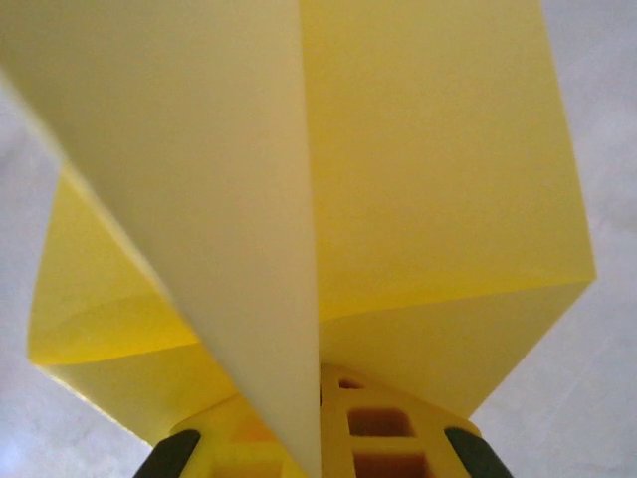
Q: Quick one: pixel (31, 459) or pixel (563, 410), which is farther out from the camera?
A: Pixel (31, 459)
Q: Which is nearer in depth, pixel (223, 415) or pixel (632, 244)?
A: Pixel (223, 415)
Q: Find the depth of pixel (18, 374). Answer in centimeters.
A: 22 cm
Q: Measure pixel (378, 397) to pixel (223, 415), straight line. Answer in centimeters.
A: 3 cm
